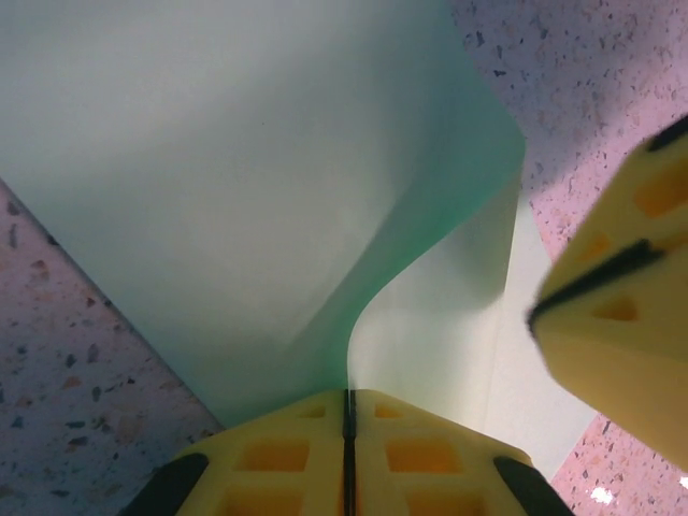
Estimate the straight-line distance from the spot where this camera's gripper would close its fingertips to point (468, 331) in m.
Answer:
0.039

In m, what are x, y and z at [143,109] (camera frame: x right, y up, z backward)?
(-0.034, 0.025, -0.071)

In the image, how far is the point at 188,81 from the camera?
0.074 m

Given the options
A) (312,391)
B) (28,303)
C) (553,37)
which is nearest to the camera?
(28,303)

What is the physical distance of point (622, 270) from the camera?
0.062 m

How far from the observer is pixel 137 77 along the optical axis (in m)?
0.070

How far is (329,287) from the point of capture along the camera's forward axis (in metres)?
0.090

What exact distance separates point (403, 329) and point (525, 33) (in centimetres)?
8.5

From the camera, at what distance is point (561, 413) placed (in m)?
0.133

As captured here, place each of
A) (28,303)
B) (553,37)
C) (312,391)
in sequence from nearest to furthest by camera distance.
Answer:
(28,303)
(312,391)
(553,37)

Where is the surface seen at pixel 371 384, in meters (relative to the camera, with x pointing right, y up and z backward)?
(0.006, -0.030, -0.098)

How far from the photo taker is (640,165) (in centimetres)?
7.4

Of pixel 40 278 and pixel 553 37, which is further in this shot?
pixel 553 37

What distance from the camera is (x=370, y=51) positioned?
90mm

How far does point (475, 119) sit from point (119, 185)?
3.24 inches

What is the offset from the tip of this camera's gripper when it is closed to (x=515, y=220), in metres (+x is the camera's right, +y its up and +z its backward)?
(0.046, 0.044, -0.022)

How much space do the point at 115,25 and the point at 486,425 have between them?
4.95 inches

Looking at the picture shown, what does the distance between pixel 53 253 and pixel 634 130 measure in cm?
16.5

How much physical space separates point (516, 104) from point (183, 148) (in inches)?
3.39

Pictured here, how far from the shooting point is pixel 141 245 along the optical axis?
0.073 metres

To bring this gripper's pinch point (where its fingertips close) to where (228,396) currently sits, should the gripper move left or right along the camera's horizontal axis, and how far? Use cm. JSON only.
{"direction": "left", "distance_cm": 2.4}

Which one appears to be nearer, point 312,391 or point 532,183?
point 312,391

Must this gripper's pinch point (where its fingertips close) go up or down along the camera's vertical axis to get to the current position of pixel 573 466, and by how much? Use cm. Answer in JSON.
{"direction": "down", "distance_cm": 3.6}

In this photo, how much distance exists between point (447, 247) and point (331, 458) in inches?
2.39

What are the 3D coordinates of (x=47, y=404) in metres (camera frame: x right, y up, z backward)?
(-0.049, -0.024, -0.068)

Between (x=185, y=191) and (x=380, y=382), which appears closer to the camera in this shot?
(x=185, y=191)

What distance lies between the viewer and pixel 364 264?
94 millimetres
